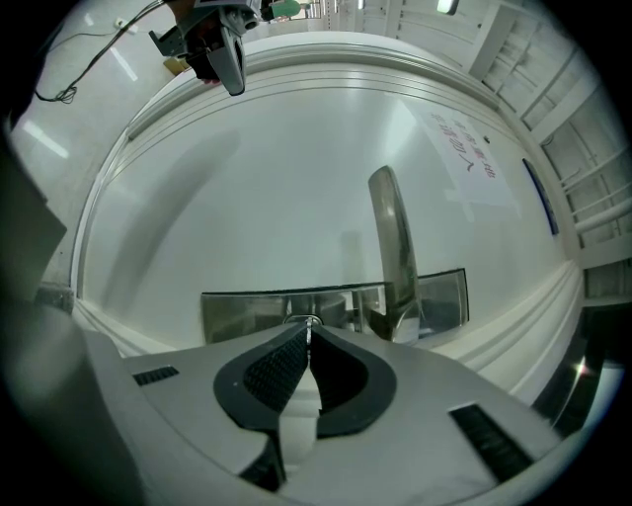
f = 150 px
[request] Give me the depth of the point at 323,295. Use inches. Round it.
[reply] approx. 6 in
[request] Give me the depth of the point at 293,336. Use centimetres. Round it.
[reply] approx. 8 cm
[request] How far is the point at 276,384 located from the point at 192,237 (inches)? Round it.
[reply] approx. 8 in
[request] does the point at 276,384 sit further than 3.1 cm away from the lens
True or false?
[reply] true
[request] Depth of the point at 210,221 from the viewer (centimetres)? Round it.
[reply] approx. 18 cm
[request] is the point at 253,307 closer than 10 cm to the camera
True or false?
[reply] false
